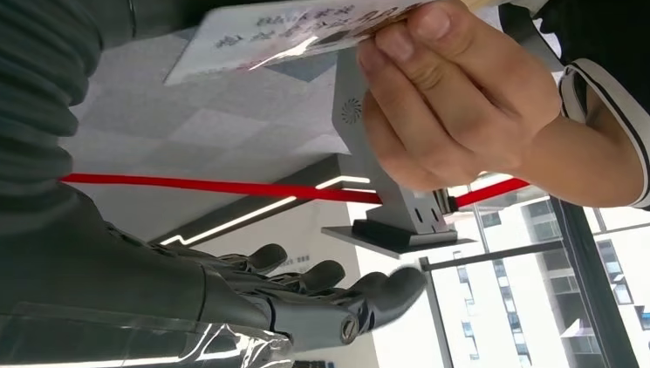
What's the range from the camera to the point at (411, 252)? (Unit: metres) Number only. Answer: 1.10
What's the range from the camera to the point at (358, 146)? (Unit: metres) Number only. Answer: 1.41
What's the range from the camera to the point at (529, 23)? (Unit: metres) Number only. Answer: 0.79
